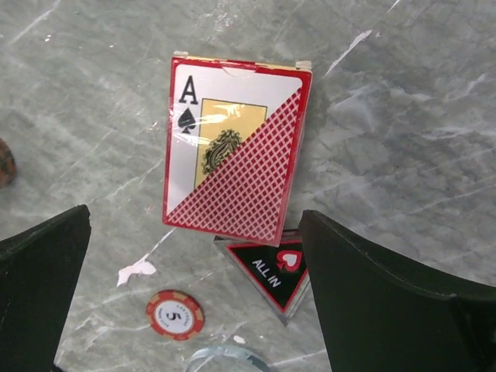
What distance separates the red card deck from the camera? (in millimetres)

172 mm

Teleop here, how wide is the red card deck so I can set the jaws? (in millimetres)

64 mm

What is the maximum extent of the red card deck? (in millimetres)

90 mm

